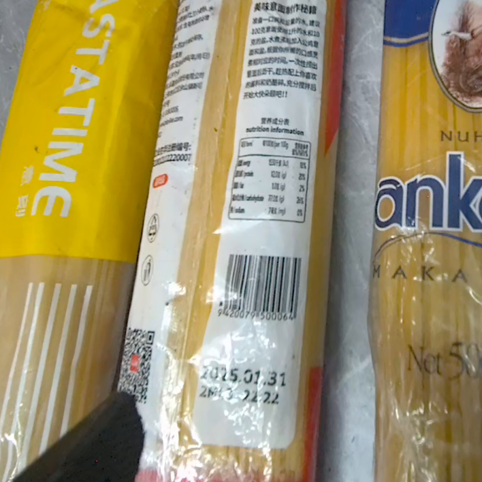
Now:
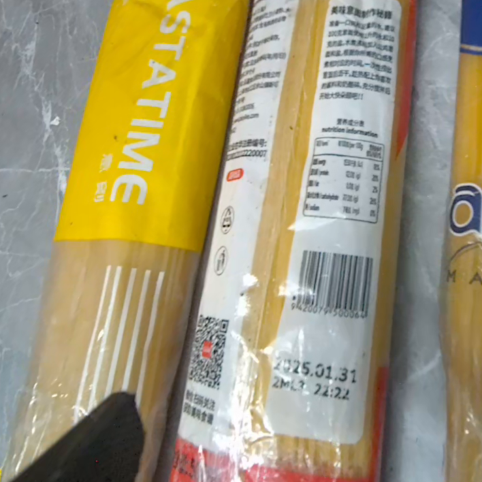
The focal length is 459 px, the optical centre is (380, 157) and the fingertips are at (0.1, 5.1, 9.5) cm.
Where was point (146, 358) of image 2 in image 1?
[74, 376]
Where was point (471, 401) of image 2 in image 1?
[395, 396]
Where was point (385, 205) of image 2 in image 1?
[313, 204]
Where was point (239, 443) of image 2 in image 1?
[167, 457]
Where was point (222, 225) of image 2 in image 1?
[149, 233]
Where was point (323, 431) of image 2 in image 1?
[253, 438]
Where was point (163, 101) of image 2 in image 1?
[87, 108]
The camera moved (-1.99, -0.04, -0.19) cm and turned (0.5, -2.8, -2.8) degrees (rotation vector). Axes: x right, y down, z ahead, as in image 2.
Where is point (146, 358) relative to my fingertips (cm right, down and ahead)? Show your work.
Same point in image 1: (74, 376)
Lens distortion: small
With the camera's turn undone = (74, 376) rotated by (-0.5, 2.8, 2.8) degrees = (94, 360)
Shift in x = 94 - 146 = -52 px
Pixels from centre = 94 - 380 = -286 px
Depth = (focal length × move right - pixels from centre × move ahead) / shift = (459 × (-1.99) - (-286) × (-0.19)) / (-52) = (-913.41 - 54.34) / (-52) = -967.75 / (-52) = 18.6 cm
Right of the camera ≈ -9.5 cm
Down from the camera ≈ 7.6 cm
From the fingertips = (right, down, depth) - fingertips = (-9.5, 7.6, 18.6) - (0.1, 5.1, 9.5) = (-9.6, 2.5, 9.1) cm
If I closed now, would that point be between the fingertips? no
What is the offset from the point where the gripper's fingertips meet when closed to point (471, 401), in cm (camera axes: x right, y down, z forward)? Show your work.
Same point in image 1: (395, 396)
Lens distortion: small
With the camera's turn undone = (395, 396) rotated by (-0.5, 2.8, 2.8) degrees = (406, 403)
Shift in x = 406 - 471 = -65 px
Pixels from centre = 406 - 380 = 26 px
Depth = (focal length × move right - pixels from centre × move ahead) / shift = (459 × (-1.99) - 26 × (-0.19)) / (-65) = (-913.41 - (-4.94)) / (-65) = -908.47 / (-65) = 14.0 cm
Right of the camera ≈ 2.8 cm
Down from the camera ≈ 6.9 cm
From the fingertips = (right, down, depth) - fingertips = (2.8, 6.9, 14.0) - (0.1, 5.1, 9.5) = (2.7, 1.8, 4.5) cm
If I closed now, would that point be between the fingertips? no
